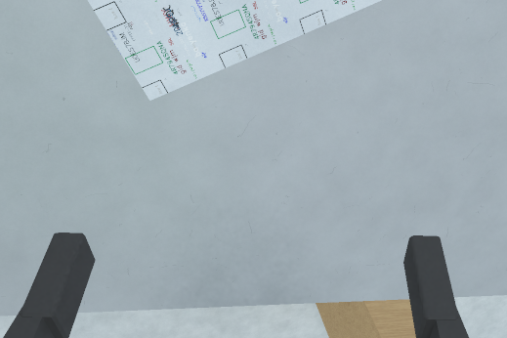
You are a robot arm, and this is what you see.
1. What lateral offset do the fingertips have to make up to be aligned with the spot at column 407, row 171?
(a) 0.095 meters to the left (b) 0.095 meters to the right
b
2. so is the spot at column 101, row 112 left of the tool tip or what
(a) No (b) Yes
b
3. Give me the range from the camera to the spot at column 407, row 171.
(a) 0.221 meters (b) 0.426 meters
b
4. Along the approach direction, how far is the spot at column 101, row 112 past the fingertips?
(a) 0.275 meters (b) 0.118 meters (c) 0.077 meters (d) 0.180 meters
d
